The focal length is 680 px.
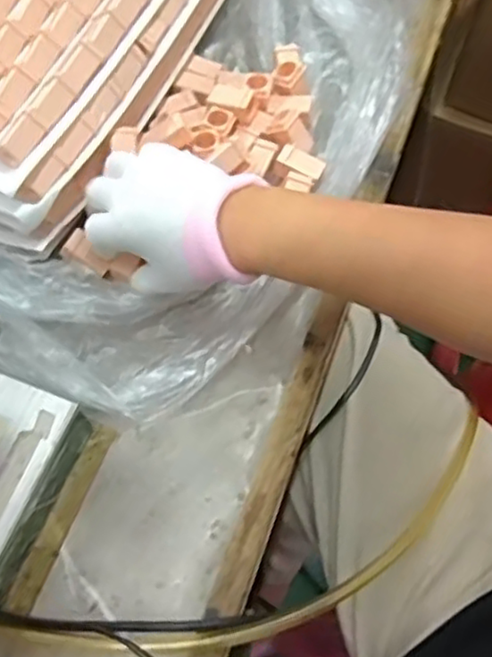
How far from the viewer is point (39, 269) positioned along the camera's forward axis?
1.519ft

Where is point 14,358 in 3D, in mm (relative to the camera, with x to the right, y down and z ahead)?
(-152, 20, 434)

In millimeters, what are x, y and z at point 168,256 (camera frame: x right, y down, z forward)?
(-48, -44, 418)

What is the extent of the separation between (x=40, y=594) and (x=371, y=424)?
0.281m

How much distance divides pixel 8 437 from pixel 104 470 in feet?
0.231

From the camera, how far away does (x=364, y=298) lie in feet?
1.326

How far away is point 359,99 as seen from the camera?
21.88 inches

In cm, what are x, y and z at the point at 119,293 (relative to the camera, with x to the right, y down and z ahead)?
(-8.9, -2.4, 47.0)

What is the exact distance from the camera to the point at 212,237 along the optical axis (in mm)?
402

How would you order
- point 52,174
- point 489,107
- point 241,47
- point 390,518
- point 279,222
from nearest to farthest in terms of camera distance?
point 279,222 < point 52,174 < point 390,518 < point 241,47 < point 489,107

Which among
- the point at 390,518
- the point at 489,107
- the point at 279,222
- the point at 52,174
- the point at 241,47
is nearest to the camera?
the point at 279,222

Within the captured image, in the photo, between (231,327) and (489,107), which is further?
(489,107)

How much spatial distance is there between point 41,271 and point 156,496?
17.3cm

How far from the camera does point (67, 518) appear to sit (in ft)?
1.386

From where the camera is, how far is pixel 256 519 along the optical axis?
40.1 centimetres

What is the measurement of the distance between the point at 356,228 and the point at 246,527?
18.2 centimetres

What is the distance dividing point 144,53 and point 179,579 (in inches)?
14.62

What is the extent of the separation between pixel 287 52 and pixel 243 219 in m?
0.251

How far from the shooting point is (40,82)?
0.463 m

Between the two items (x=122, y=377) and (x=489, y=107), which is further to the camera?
(x=489, y=107)

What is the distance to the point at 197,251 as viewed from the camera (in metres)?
0.404

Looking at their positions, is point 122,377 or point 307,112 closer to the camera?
point 122,377

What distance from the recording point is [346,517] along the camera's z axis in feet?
1.763
